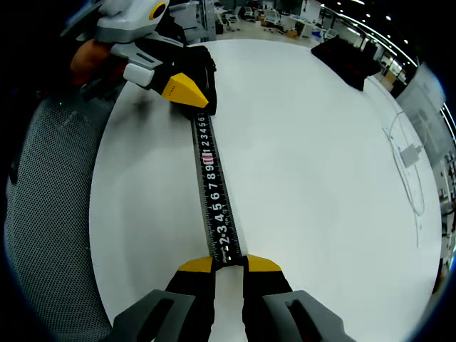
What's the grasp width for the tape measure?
2.2 cm
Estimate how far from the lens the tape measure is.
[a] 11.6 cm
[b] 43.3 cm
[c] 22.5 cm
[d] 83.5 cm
[a]
